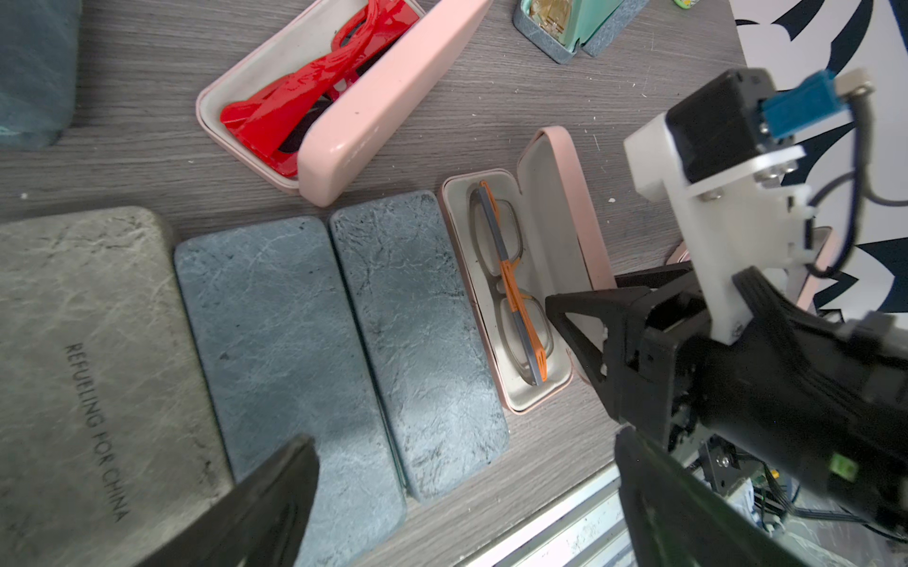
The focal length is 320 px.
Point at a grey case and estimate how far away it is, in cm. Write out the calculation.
Pixel: (392, 243)
Edge pixels: (380, 200), (464, 479)
Span in the image = √((464 − 380)² + (479 − 200)²) = 291 px
Actual span ≈ 15.6 cm
Distance = focal length × actual span ÷ span in the image = 320 × 15.6 ÷ 291 = 17.2 cm
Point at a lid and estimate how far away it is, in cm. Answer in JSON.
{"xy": [345, 138], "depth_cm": 13.3}
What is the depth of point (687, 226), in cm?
12.8
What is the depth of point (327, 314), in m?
0.160
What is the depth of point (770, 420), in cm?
11.3
